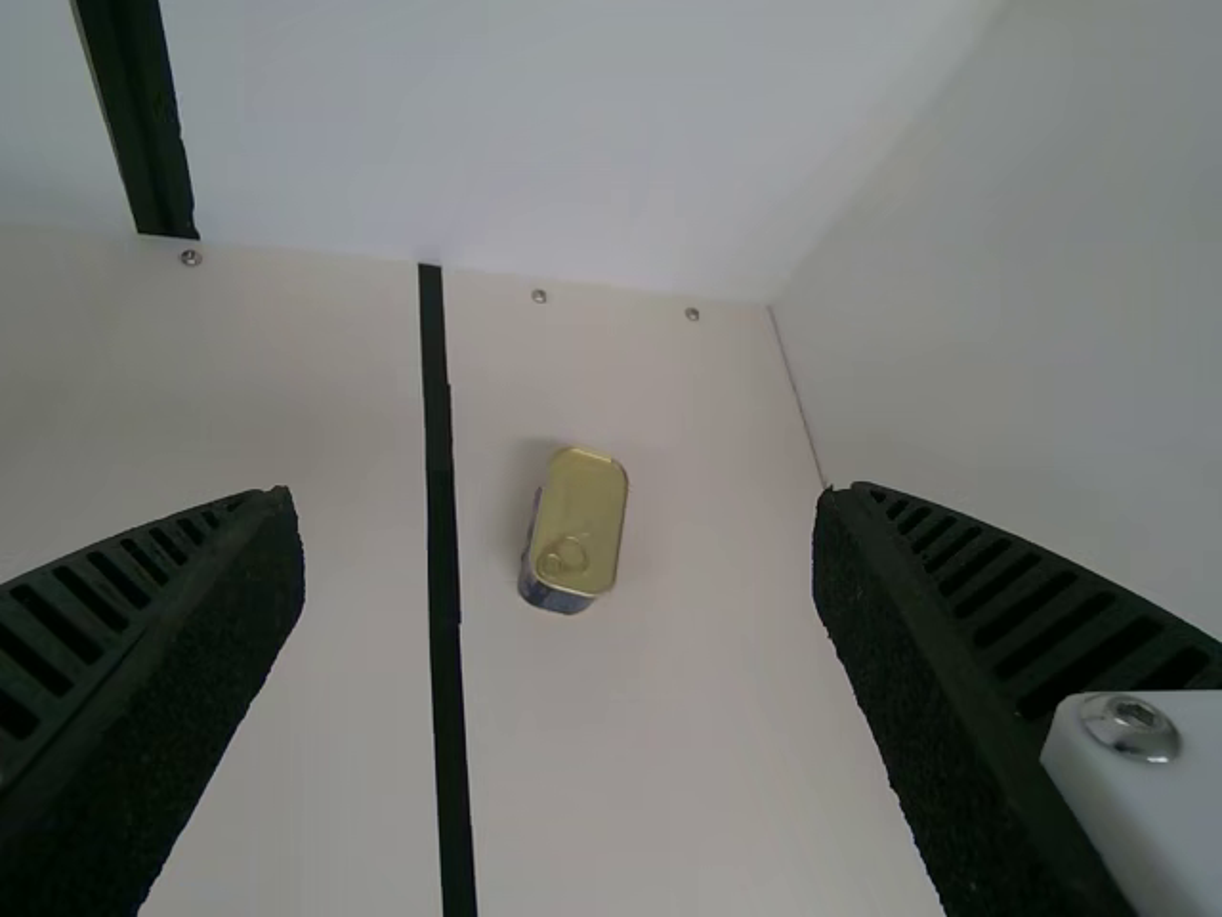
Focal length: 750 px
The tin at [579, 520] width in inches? Around 2 inches, I'd say.
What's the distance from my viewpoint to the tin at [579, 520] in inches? 19 inches from the camera.
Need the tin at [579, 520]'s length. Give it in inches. Probably 4 inches.
